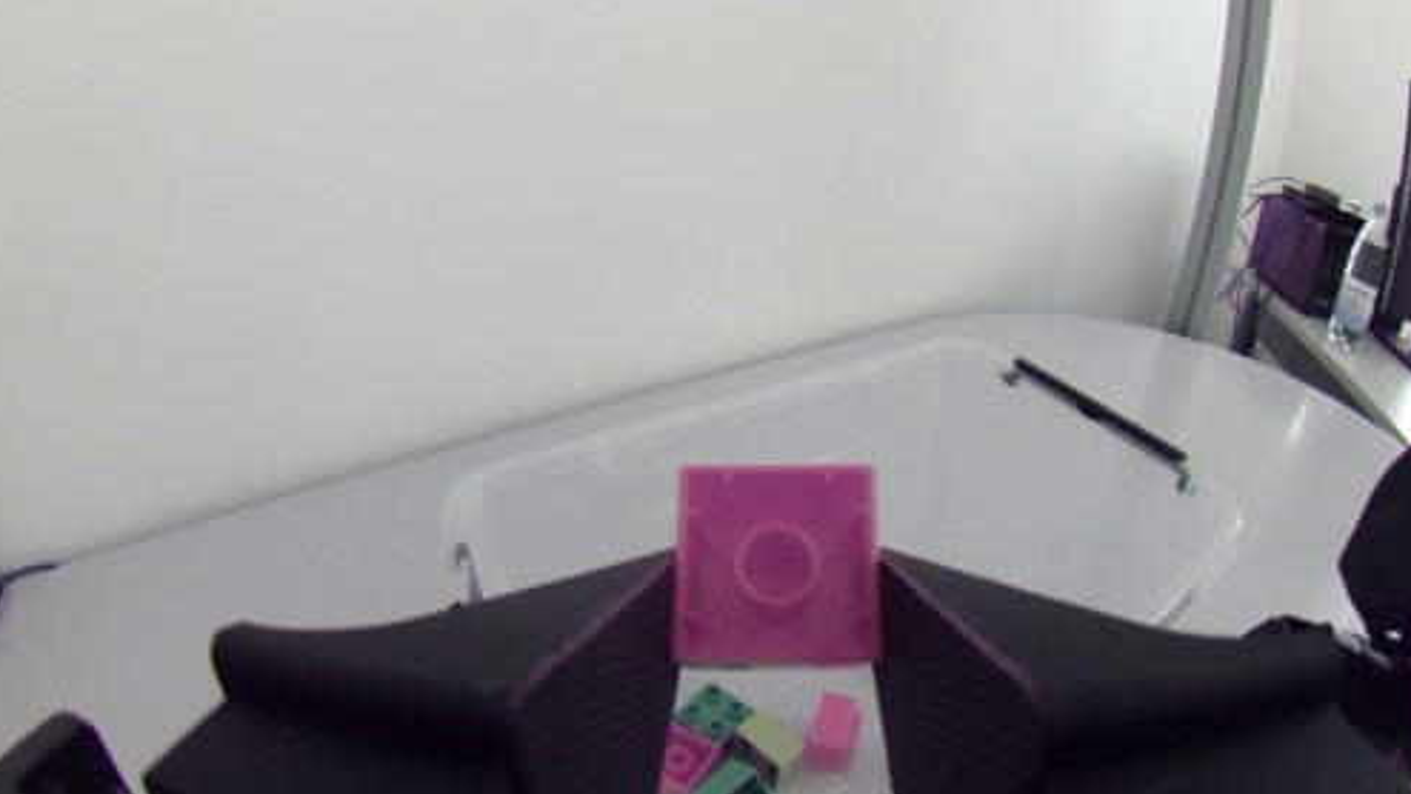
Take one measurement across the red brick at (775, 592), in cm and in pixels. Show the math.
True size ≈ 3.1 cm
Edges: (775, 466), (775, 664)
Size in pixels = 664 - 466 = 198 px
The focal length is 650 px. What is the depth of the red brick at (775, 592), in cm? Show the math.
Depth = focal length × true size / size in pixels = 650 × 3.1 / 198 = 10.2 cm
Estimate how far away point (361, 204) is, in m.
0.41
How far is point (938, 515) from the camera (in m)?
0.38
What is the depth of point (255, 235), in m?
0.36
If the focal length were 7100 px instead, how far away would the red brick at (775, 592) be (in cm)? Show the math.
Depth = focal length × true size / size in pixels = 7100 × 3.1 / 198 = 111.2 cm
